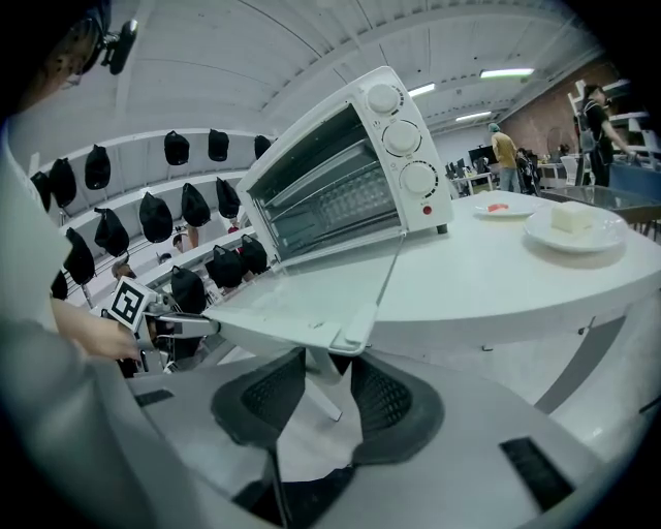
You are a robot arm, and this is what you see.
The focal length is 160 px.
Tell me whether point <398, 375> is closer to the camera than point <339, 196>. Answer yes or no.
Yes

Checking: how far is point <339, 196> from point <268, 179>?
242 millimeters

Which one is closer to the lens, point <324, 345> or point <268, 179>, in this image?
Point <324, 345>

